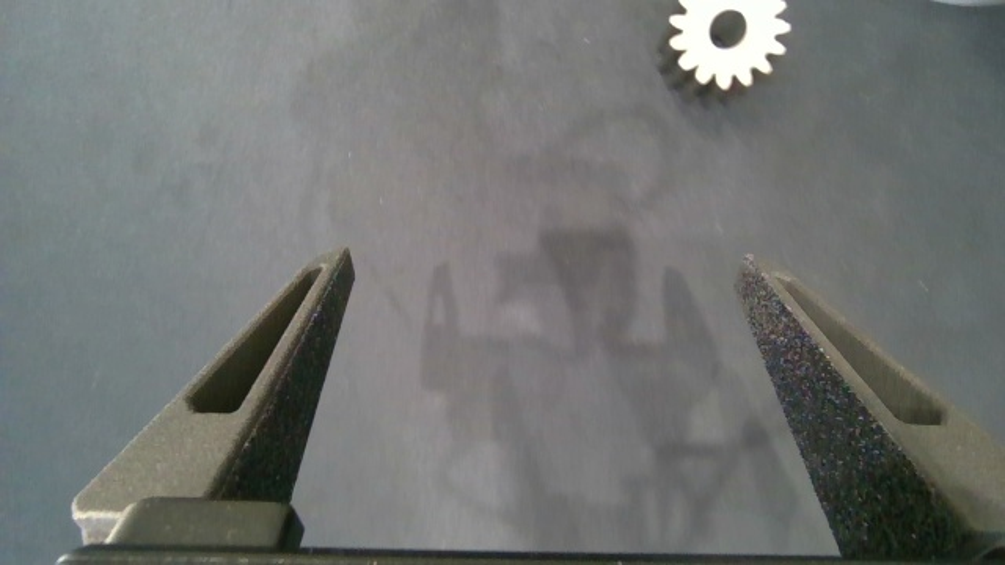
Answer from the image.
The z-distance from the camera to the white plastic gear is 19 centimetres.
